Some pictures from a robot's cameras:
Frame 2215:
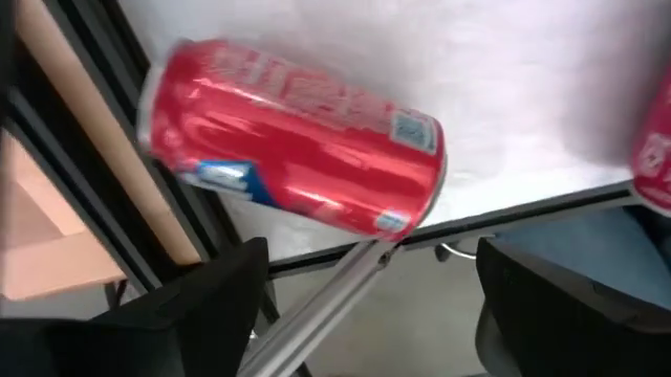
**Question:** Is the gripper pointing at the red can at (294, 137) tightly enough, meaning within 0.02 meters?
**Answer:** No

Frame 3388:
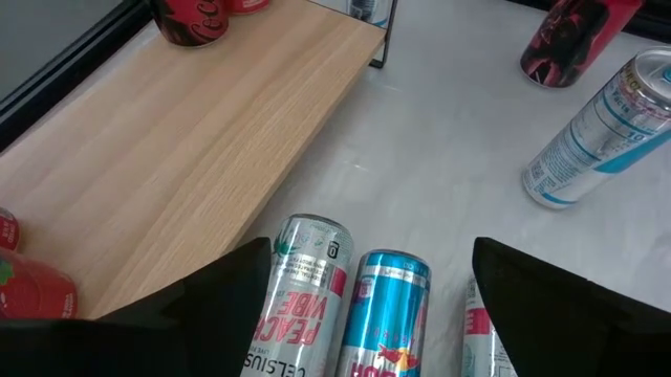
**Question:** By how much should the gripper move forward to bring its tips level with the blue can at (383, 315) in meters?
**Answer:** 0.074 meters

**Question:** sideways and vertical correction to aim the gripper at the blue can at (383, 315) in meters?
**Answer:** Right 0.017 meters, then down 0.088 meters

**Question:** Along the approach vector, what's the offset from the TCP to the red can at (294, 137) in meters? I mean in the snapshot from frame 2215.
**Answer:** 0.033 meters

